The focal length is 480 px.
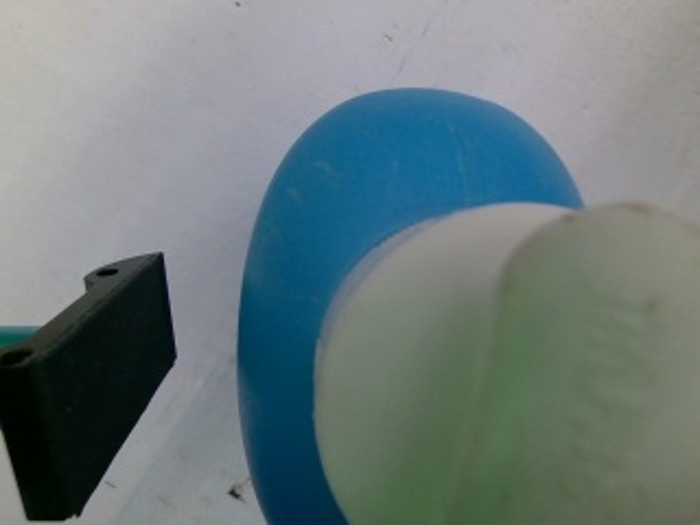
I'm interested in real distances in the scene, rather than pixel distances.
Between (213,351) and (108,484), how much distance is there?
79mm

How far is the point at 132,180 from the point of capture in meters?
0.216

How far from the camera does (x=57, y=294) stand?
0.699 ft

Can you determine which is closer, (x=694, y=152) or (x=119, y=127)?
(x=119, y=127)

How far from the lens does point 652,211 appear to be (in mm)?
237

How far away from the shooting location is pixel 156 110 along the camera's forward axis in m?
0.216

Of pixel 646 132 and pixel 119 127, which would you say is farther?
pixel 646 132

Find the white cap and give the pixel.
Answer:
(528,370)

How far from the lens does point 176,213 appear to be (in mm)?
218

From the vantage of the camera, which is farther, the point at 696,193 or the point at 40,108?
the point at 696,193

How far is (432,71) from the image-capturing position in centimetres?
23.1

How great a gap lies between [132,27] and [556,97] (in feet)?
0.679

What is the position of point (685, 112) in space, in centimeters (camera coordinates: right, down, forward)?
(17.5, -7.8, 24.7)

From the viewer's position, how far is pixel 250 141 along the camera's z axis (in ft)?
0.727

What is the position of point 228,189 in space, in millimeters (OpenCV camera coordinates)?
(-57, -34, 221)

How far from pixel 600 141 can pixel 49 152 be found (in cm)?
26.6

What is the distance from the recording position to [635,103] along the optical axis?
24.3 centimetres

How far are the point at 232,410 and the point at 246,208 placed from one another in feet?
0.312
